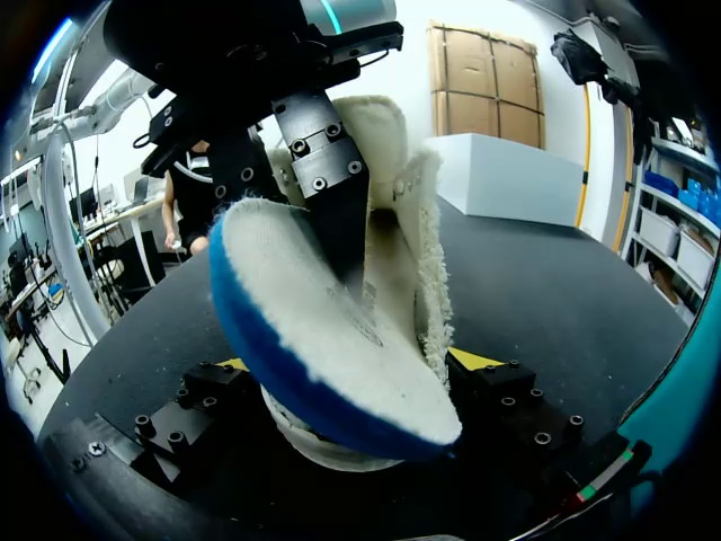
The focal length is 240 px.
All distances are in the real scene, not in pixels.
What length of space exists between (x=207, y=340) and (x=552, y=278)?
0.994 ft

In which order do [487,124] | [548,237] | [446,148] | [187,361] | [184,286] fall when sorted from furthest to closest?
[487,124] → [446,148] → [548,237] → [184,286] → [187,361]

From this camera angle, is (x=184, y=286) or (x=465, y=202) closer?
(x=184, y=286)

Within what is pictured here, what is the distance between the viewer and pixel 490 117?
1097 millimetres

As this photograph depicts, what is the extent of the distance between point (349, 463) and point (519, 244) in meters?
0.310

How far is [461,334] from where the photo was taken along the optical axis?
0.136m

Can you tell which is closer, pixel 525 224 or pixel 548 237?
pixel 548 237

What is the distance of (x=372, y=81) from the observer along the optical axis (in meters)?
1.166

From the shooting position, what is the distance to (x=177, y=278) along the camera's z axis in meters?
0.200

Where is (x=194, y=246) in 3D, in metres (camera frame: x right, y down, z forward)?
(-0.875, -0.111, 1.020)

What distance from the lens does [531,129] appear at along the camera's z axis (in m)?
1.073

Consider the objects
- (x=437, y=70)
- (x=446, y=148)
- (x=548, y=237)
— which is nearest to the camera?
(x=548, y=237)

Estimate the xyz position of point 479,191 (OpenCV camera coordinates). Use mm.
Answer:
(197, -128, 352)

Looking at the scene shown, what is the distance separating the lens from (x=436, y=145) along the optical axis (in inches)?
20.12

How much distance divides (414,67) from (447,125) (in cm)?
47.2

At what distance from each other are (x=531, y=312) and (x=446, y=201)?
14.78 inches

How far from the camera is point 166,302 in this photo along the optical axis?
16.2 cm

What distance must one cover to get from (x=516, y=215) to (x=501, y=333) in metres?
0.331

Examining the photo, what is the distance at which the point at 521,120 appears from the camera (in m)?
1.062

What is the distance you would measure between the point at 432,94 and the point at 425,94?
4.3 centimetres

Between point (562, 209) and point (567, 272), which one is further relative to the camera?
point (562, 209)

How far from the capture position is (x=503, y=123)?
109.9 cm

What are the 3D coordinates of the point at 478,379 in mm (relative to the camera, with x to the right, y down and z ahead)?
(41, 40, 71)
